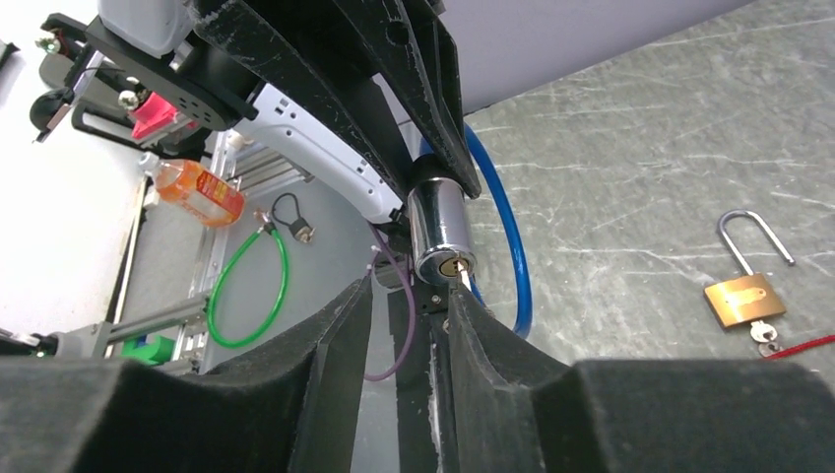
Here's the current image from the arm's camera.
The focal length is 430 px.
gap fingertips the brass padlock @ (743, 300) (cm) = 44.4
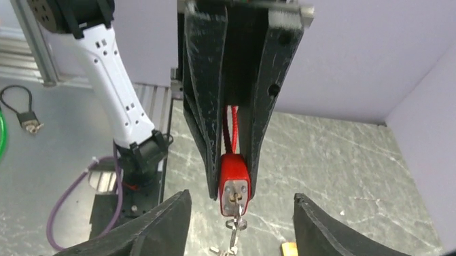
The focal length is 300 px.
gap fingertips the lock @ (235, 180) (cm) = 4.0
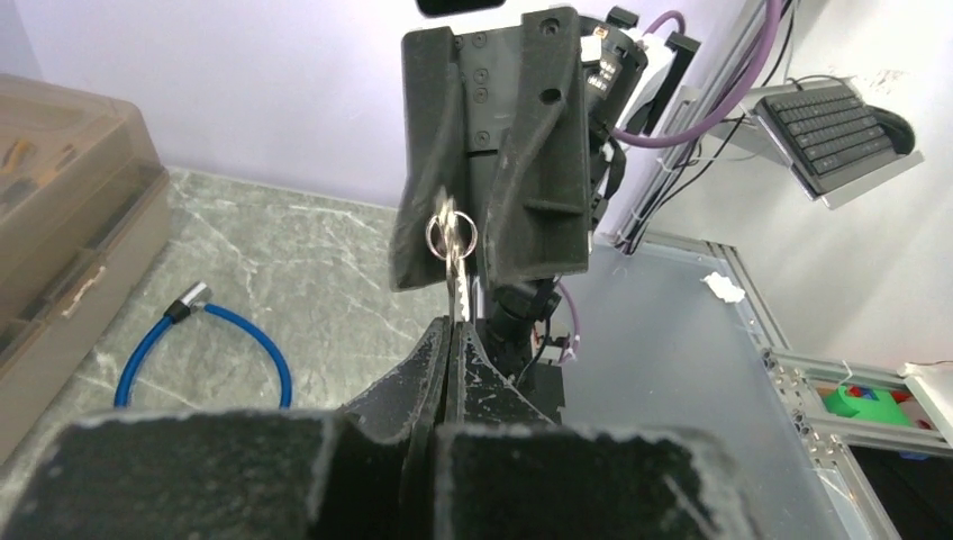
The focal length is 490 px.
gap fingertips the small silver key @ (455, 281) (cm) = 1.9
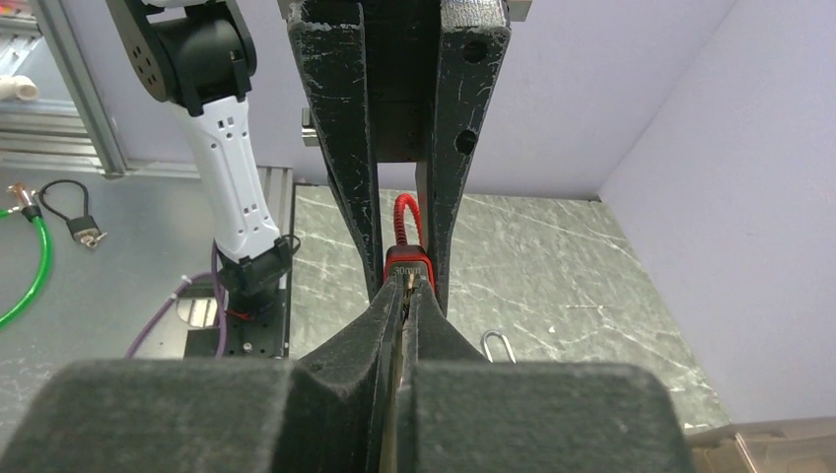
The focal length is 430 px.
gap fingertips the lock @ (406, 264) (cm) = 1.4
